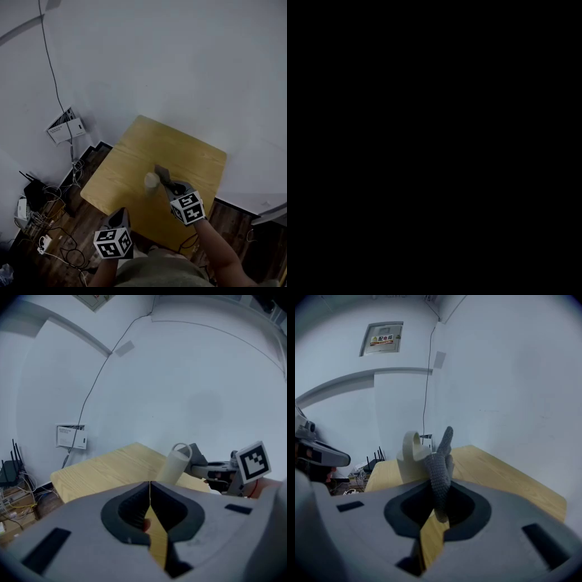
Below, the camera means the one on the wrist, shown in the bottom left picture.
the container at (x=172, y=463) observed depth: 19.6 centimetres
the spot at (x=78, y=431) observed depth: 68.9 centimetres
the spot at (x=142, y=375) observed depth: 62.7 centimetres
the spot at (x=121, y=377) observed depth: 70.5 centimetres
